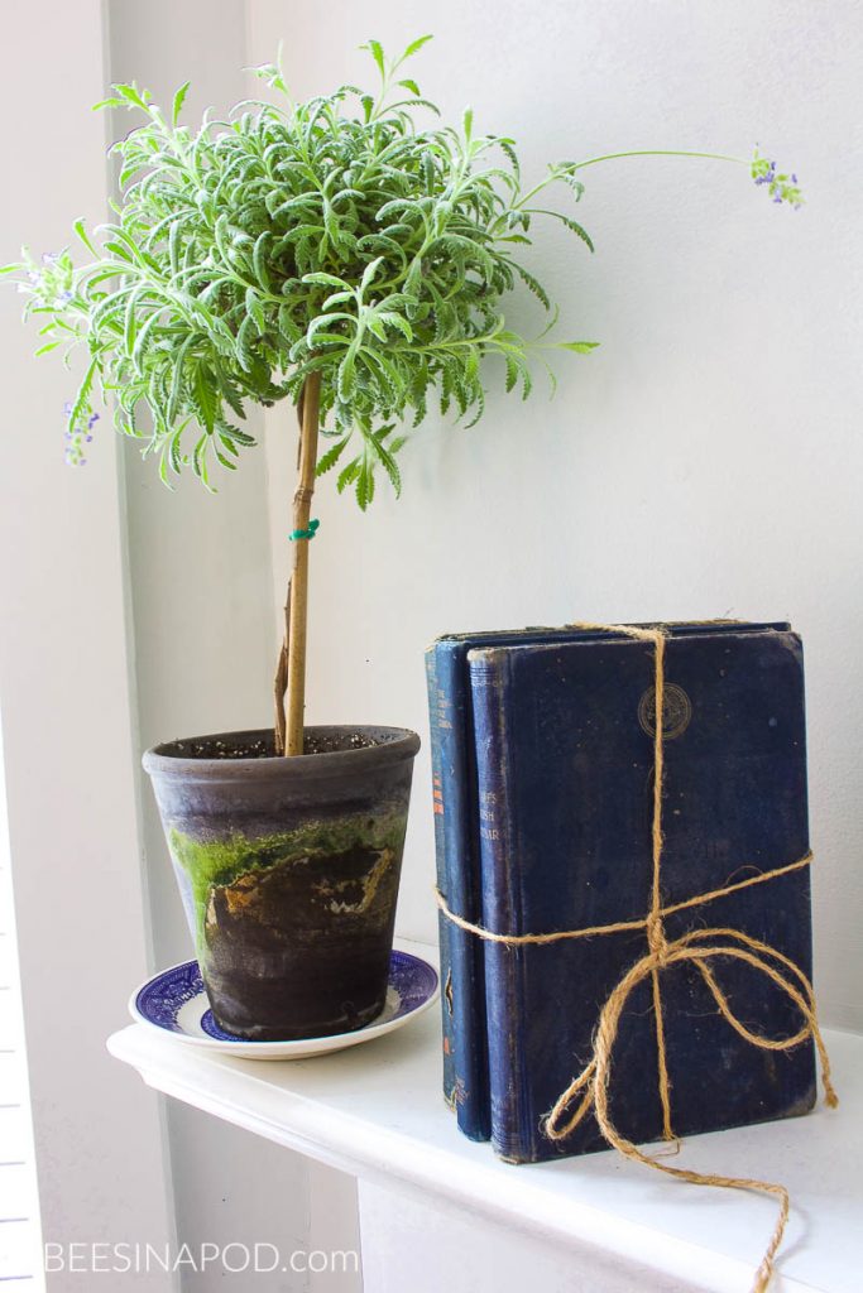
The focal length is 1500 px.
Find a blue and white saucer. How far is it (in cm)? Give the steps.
Location: (200, 1025)
Edge pixels: (132, 1015), (435, 1000)
Span in the image = sqrt((435 - 132)^2 + (1015 - 1000)^2) = 303 px
Physical span ≈ 15.0 cm
Depth = focal length * physical span / span in the image = 1500 * 15.0 / 303 = 74.3 cm
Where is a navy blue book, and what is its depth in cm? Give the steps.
Location: (604, 873)
Edge pixels: (632, 1137), (647, 644)
Span in the image = sqrt((647 - 632)^2 + (1137 - 644)^2) = 493 px
Physical span ≈ 19.5 cm
Depth = focal length * physical span / span in the image = 1500 * 19.5 / 493 = 59.3 cm
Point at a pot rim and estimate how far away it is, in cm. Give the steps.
Location: (276, 762)
Edge pixels: (144, 767), (418, 746)
Span in the image = sqrt((418 - 144)^2 + (767 - 746)^2) = 275 px
Physical span ≈ 12.3 cm
Depth = focal length * physical span / span in the image = 1500 * 12.3 / 275 = 67.1 cm
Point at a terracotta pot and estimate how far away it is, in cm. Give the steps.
Location: (288, 871)
Edge pixels: (271, 732), (300, 1034)
Span in the image = sqrt((300 - 271)^2 + (1034 - 732)^2) = 303 px
Physical span ≈ 13.9 cm
Depth = focal length * physical span / span in the image = 1500 * 13.9 / 303 = 68.8 cm
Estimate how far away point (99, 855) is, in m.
0.91
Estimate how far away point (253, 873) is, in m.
0.68
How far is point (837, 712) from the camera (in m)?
0.70
